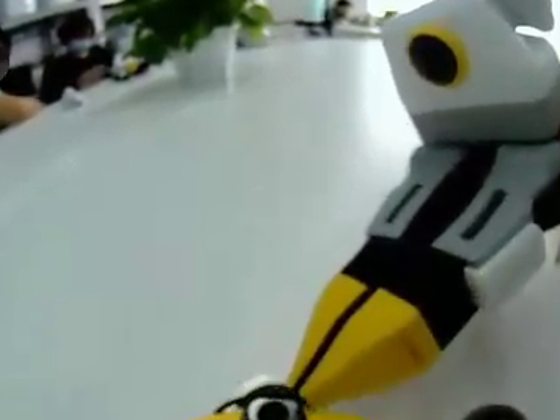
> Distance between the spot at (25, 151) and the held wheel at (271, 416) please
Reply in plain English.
Roughly 64.7 cm in a straight line.
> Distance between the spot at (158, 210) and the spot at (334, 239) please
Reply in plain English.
Roughly 15.3 cm in a straight line.
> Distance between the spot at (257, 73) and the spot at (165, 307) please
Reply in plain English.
Roughly 70.9 cm in a straight line.
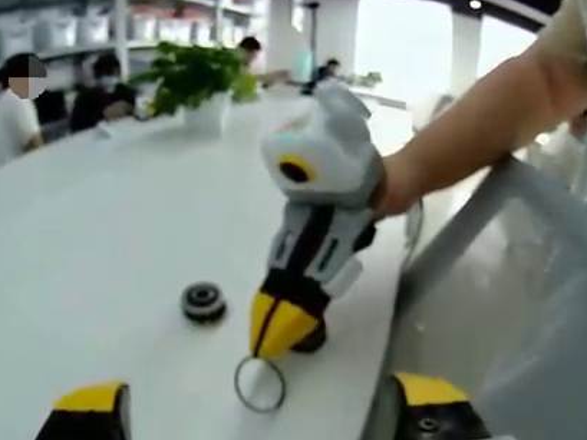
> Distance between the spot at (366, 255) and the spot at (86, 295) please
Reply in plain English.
Roughly 33.8 cm in a straight line.
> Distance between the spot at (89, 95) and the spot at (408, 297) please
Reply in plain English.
Roughly 214.0 cm in a straight line.
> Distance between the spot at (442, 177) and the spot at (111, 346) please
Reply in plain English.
Roughly 34.5 cm in a straight line.
